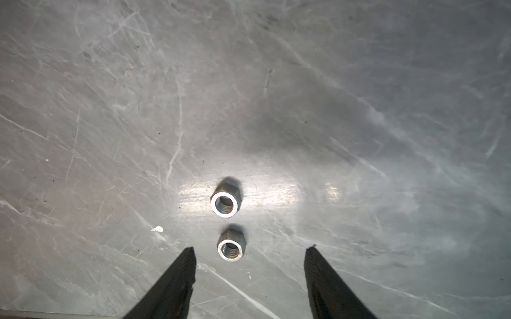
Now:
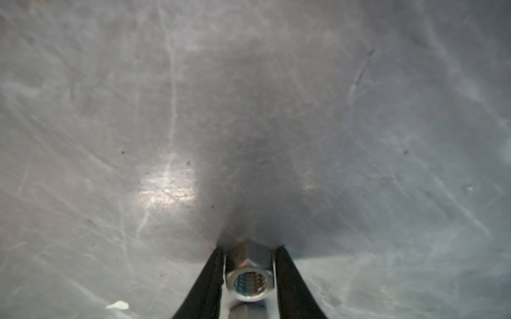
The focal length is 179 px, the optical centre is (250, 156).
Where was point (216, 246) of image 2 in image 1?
[207, 186]
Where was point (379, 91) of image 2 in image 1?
[280, 89]
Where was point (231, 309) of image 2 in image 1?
[221, 234]
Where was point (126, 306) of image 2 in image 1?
[161, 229]
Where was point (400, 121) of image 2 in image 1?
[296, 104]
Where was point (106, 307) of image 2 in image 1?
[151, 230]
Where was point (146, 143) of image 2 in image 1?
[169, 128]
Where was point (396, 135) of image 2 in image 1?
[297, 112]
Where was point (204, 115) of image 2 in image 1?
[194, 111]
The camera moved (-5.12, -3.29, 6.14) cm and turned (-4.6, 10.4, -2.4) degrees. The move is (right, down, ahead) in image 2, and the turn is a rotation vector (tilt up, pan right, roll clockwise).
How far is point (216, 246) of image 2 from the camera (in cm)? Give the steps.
Match in image 1: (207, 186)
Lens distortion: small
Without the rotation = (207, 186) rotated by (4.6, -10.4, 2.4) degrees = (170, 170)
Shift in y = 170 - 246 = -76 px
Pixels from centre = 170 - 156 = 14 px
Depth = (focal length * move down - pixels from centre * move ahead) / shift = (179 * (-3.29) - 14 * 6.14) / (-76) = (-588.91 - 85.96) / (-76) = -674.87 / (-76) = 8.9 cm
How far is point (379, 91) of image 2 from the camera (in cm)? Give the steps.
Match in image 1: (280, 89)
Lens distortion: small
Without the rotation = (280, 89) rotated by (4.6, -10.4, 2.4) degrees = (251, 74)
Shift in x = 251 - 379 = -128 px
Pixels from centre = 251 - 250 = 1 px
Depth = (focal length * move right - pixels from centre * move ahead) / shift = (179 * (-5.12) - 1 * 6.14) / (-128) = (-916.48 - 6.14) / (-128) = -922.62 / (-128) = 7.2 cm
